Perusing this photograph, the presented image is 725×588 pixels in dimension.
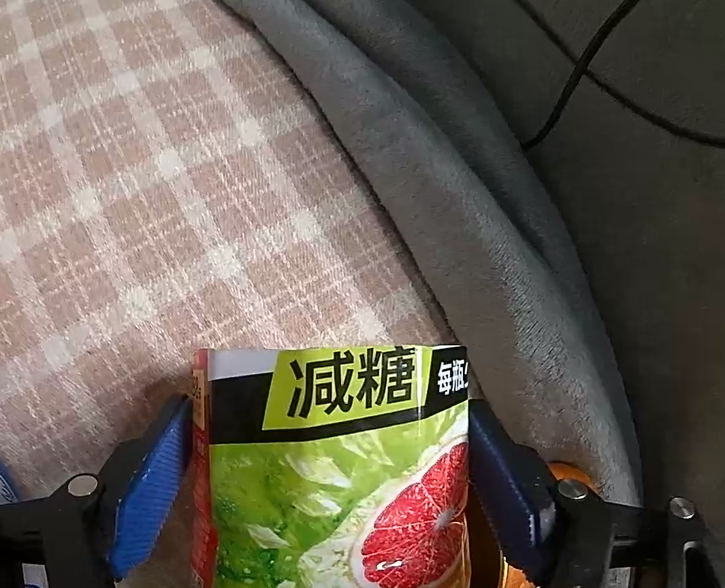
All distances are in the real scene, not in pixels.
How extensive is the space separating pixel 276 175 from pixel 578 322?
126mm

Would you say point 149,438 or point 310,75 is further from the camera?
point 310,75

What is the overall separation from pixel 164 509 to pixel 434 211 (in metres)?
0.128

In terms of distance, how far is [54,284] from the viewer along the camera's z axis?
0.111 meters

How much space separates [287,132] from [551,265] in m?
0.112

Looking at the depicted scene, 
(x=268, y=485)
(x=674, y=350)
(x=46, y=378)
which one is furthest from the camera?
(x=674, y=350)

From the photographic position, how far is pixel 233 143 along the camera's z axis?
146 millimetres

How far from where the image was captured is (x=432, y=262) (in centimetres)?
16.0

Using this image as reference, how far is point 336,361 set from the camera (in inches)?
3.24

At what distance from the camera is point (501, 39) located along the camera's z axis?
13.2cm

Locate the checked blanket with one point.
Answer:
[82, 135]

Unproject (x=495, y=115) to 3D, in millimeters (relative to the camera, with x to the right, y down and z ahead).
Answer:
(51, -66, 140)

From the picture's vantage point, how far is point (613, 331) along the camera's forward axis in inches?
6.11

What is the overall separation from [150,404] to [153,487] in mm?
48

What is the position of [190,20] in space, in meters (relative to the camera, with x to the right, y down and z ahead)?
(-0.073, -0.122, 0.145)

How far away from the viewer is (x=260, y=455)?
3.06 inches

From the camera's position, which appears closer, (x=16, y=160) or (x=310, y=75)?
(x=16, y=160)

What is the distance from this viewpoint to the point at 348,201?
0.531 ft
